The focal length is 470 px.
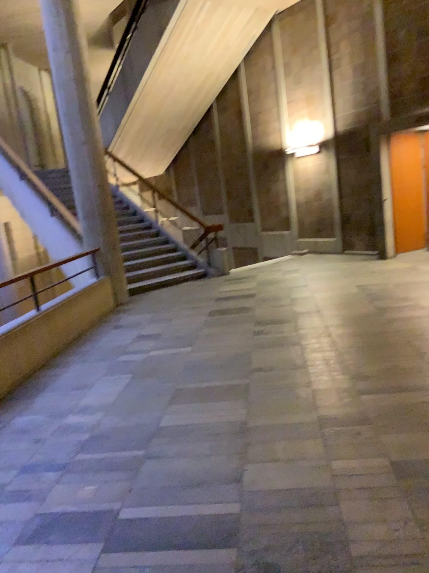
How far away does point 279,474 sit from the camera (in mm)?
2410

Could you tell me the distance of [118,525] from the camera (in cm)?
219

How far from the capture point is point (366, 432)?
8.81ft

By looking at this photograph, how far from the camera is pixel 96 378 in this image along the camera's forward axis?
4.12m

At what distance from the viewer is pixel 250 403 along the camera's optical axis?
10.7 feet

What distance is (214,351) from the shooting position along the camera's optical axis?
14.3 feet

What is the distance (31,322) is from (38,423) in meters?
1.49

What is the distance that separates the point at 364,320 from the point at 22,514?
3.47m

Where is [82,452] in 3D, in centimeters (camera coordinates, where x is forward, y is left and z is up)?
(290, 80, -105)

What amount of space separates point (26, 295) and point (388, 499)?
3.90 metres

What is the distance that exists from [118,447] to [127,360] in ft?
5.18

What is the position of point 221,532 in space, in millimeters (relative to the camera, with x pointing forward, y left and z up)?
(2055, -33, -1091)

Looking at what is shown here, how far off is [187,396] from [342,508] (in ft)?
5.25

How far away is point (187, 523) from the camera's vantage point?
2135 mm

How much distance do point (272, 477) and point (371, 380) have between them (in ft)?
4.24

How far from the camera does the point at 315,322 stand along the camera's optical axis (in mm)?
4809

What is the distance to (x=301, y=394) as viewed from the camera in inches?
130

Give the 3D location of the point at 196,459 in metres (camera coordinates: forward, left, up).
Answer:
(2.66, 0.09, -1.00)
